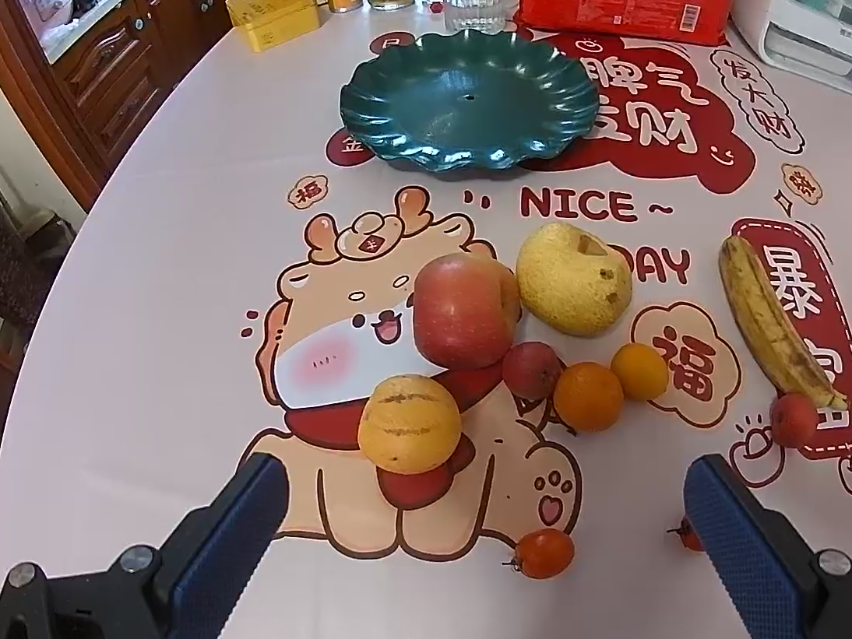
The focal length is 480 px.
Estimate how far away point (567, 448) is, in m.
0.269
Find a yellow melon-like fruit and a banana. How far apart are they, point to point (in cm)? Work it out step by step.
Yellow melon-like fruit: at (572, 279), depth ≈ 26.0 cm
Banana: at (776, 345), depth ≈ 26.6 cm
Offset across the image ≈ 14.5 cm
Depth offset = 26.6 - 26.0 = 0.6 cm
Total distance = sqrt(offset across the image^2 + depth offset^2) = sqrt(14.5^2 + 0.6^2) = 14.5 cm
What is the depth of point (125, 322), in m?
0.312
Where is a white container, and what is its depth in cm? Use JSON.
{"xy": [840, 43], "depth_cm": 41.7}
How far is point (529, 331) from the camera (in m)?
0.307
